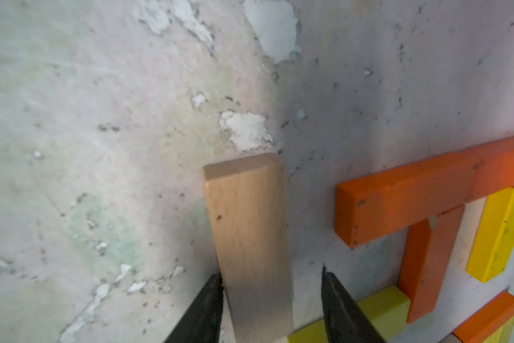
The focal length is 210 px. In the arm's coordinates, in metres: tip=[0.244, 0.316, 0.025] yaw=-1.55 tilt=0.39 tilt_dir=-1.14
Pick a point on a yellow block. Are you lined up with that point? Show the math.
Yellow block: at (507, 203)
Spot straight below the gripper: (268, 283)
Gap right in the picture ≈ 0.192 m
Gap up in the picture ≈ 0.004 m
Picture right, in the arm's axes = (cos(yaw), sin(yaw)) = (cos(-1.55), sin(-1.55)) = (0.021, -1.000)
Picture up, in the arm's axes = (-sin(yaw), cos(yaw)) = (1.000, 0.021)
Move = gap right × picture right + gap up × picture up = 0.192 × (0.021, -1.000) + 0.004 × (1.000, 0.021) = (0.008, -0.192) m
Goal = tip + move = (0.244, 0.316) + (0.008, -0.192) = (0.252, 0.124) m
Distance to move = √(0.008² + (-0.192)²) = 0.192 m
Lined up (within 0.02 m)? 0.192 ≥ 0.02, so no
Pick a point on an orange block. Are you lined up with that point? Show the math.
Orange block: at (433, 234)
Spot straight below the gripper: (268, 283)
Gap right in the picture ≈ 0.110 m
Gap up in the picture ≈ -0.002 m
Picture right, in the arm's axes = (cos(yaw), sin(yaw)) = (cos(-1.55), sin(-1.55)) = (0.021, -1.000)
Picture up, in the arm's axes = (-sin(yaw), cos(yaw)) = (1.000, 0.021)
Move = gap right × picture right + gap up × picture up = 0.110 × (0.021, -1.000) + (-0.002) × (1.000, 0.021) = (0.000, -0.110) m
Goal = tip + move = (0.244, 0.316) + (0.000, -0.110) = (0.244, 0.206) m
Distance to move = √(0.000² + (-0.110)²) = 0.110 m
Lined up (within 0.02 m)? 0.110 ≥ 0.02, so no
